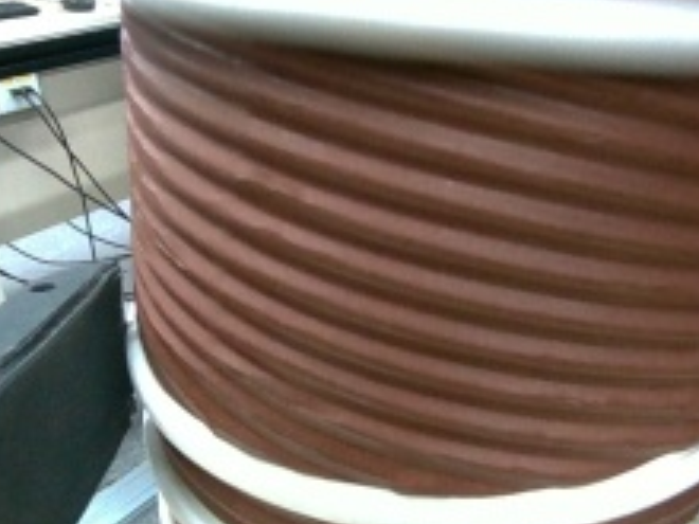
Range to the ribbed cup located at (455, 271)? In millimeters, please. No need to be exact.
about 52 mm
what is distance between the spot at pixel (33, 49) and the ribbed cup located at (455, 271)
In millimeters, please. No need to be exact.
about 999 mm
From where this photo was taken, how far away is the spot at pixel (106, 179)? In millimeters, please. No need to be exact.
about 1591 mm
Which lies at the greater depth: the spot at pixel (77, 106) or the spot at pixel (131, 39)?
the spot at pixel (77, 106)
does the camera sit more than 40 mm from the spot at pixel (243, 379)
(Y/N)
Y
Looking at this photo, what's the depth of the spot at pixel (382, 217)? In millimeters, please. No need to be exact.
about 51 mm
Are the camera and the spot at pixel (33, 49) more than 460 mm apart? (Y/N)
Y
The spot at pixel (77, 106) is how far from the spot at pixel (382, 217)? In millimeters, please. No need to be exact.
about 1590 mm
